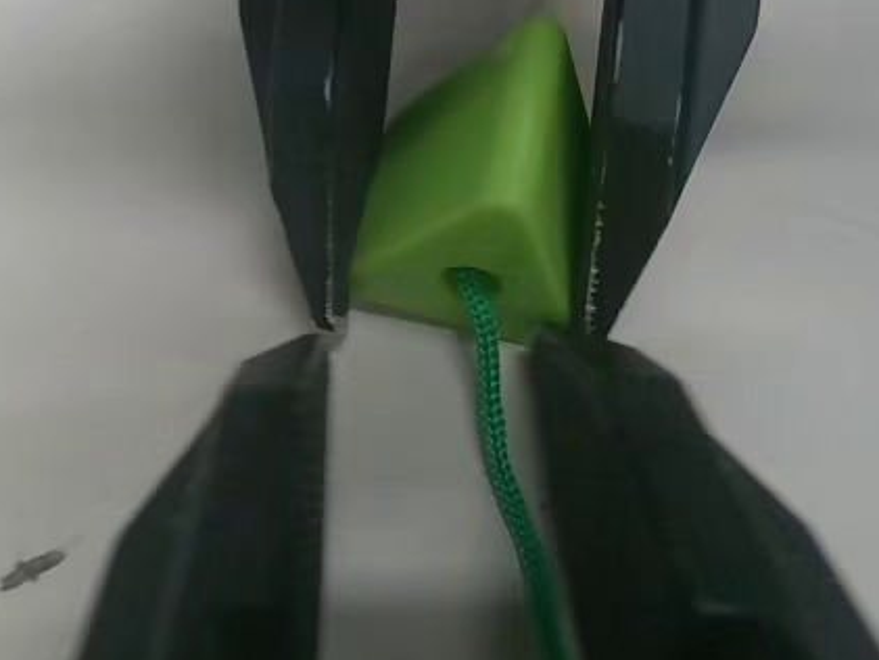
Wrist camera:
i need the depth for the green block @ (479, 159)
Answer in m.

0.094

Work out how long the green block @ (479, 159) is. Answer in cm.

3.8

